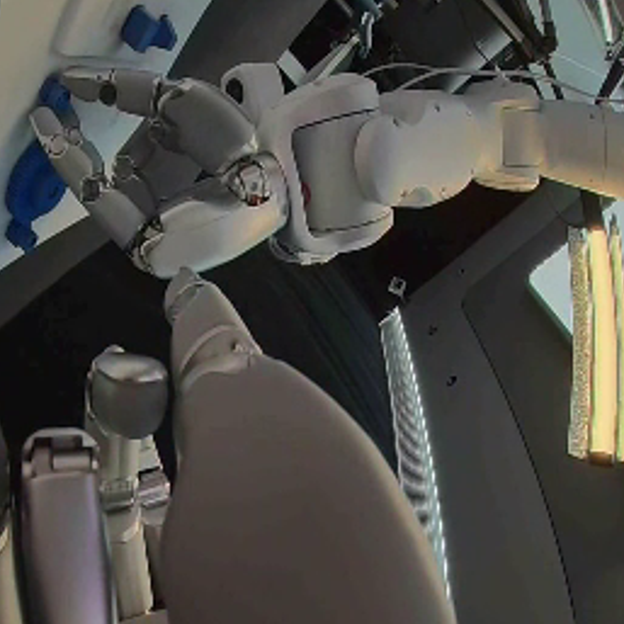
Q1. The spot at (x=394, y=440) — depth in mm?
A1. 2460

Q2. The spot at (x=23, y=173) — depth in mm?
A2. 157

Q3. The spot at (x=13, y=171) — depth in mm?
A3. 154

